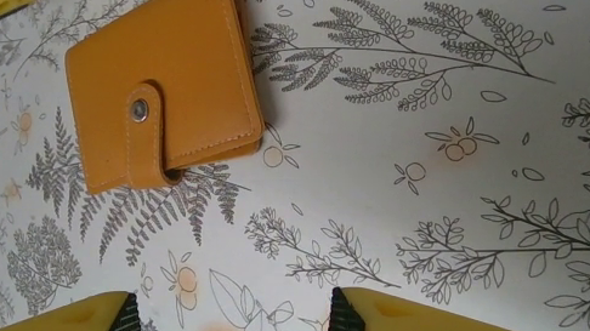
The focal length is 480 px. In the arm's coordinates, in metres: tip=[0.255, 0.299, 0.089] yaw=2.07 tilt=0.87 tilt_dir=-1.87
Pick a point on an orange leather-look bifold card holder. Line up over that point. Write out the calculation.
Orange leather-look bifold card holder: at (162, 89)
Where the gripper would land: (382, 266)
Offset right in the picture ≈ -0.080 m
Offset up in the picture ≈ 0.068 m
Picture right, in the arm's axes = (cos(yaw), sin(yaw)) = (cos(2.07), sin(2.07)) = (-0.479, 0.878)
Picture up, in the arm's axes = (-sin(yaw), cos(yaw)) = (-0.878, -0.479)
Move = offset right × picture right + offset up × picture up = -0.080 × (-0.479, 0.878) + 0.068 × (-0.878, -0.479) = (-0.021, -0.103) m
Target = tip + move = (0.255, 0.299) + (-0.021, -0.103) = (0.234, 0.196) m
Length of the move = √((-0.021)² + (-0.103)²) = 0.105 m
Lined up already (within 0.02 m)? 0.105 ≥ 0.02, so no
